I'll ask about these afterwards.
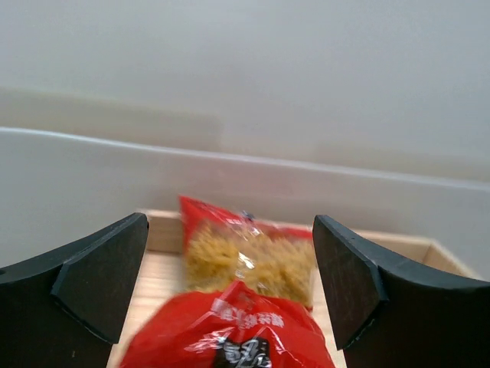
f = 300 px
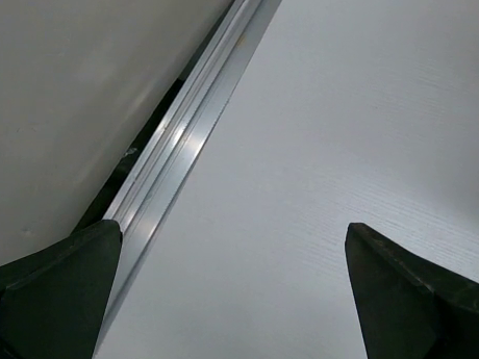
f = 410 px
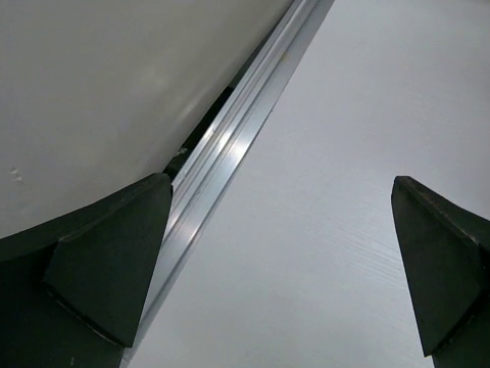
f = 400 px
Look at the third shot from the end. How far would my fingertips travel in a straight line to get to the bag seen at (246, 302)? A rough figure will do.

100 mm

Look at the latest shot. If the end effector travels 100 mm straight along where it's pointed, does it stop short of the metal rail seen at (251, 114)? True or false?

true

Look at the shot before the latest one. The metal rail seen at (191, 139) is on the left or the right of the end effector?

left

